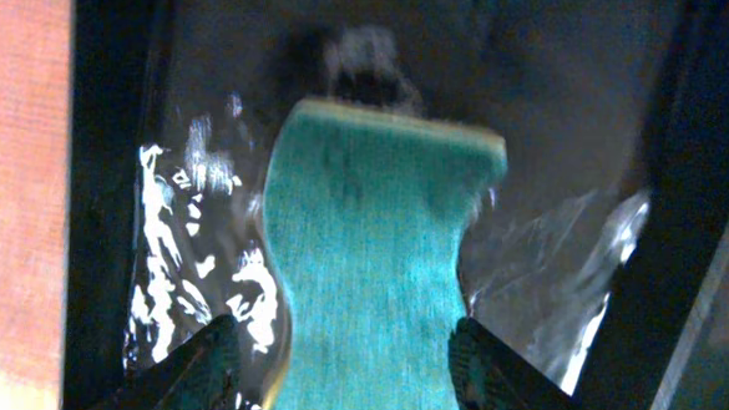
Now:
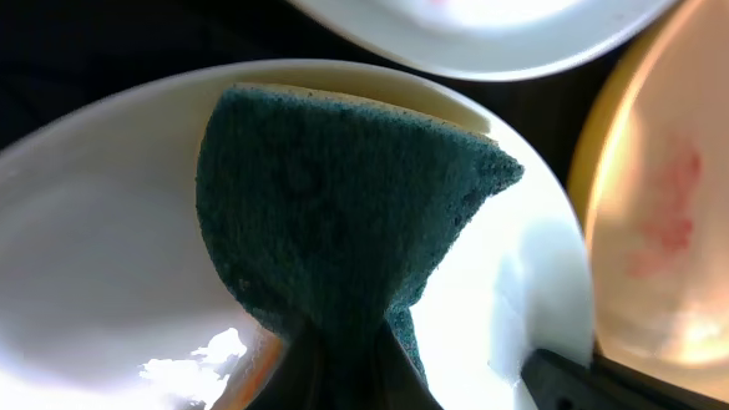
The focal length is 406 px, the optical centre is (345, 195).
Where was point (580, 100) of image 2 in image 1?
out of view
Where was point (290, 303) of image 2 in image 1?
moved
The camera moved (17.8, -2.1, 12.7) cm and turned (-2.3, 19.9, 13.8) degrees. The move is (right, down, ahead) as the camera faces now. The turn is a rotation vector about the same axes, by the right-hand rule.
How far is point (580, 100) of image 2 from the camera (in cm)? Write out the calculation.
In image 1: out of view, so can't triangulate
Estimated depth ≈ 13.3 cm
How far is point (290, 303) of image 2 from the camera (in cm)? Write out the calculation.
In image 1: it moved, so can't triangulate
Estimated depth ≈ 9.4 cm
